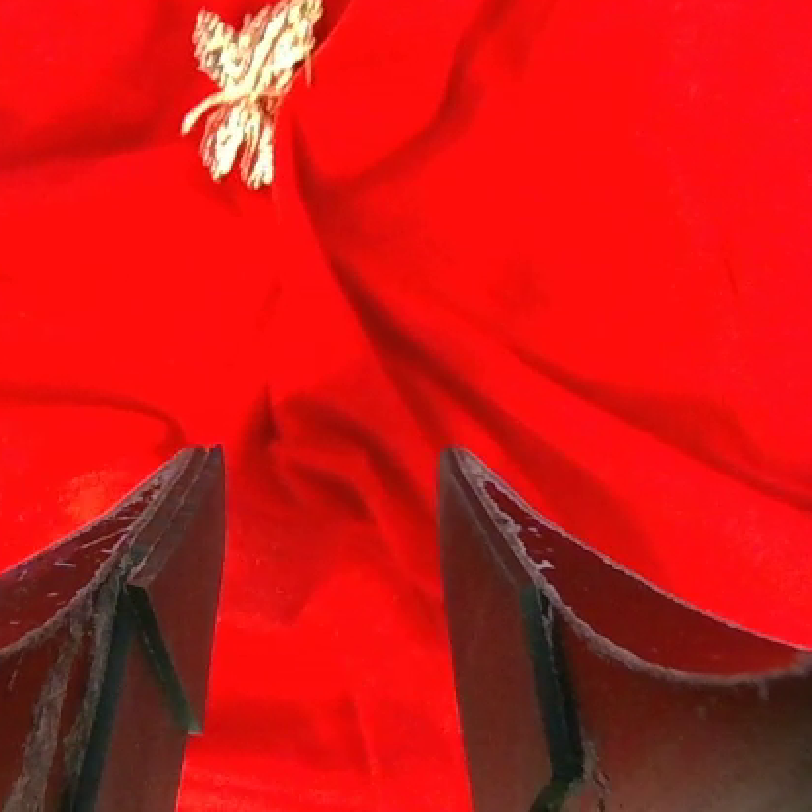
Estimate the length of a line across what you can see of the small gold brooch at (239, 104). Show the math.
Physical span ≈ 3.4 cm
Edges: (222, 179), (261, 10)
Apparent span = sqrt((261 - 222)^2 + (179 - 10)^2) = 173 px
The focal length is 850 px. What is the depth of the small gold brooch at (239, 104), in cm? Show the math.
Distance = focal length * physical span / apparent span = 850 * 3.4 / 173 = 16.7 cm
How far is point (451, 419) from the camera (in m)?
0.175
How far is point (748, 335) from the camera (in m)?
0.171
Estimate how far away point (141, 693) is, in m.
0.089
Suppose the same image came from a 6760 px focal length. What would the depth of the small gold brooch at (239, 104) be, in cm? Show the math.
Distance = focal length * physical span / apparent span = 6760 * 3.4 / 173 = 132.9 cm
